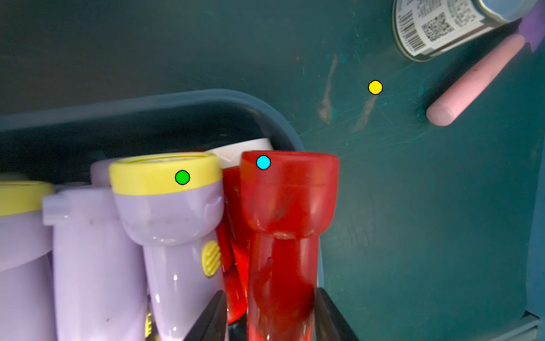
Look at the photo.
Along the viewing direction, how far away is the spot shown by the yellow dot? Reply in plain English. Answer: Estimated at 187 mm.
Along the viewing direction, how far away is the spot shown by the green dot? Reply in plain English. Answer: I'd say 80 mm.
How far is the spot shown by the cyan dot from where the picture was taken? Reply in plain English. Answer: The depth is 79 mm.
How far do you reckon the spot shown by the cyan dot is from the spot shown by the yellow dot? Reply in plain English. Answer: Just about 172 mm.
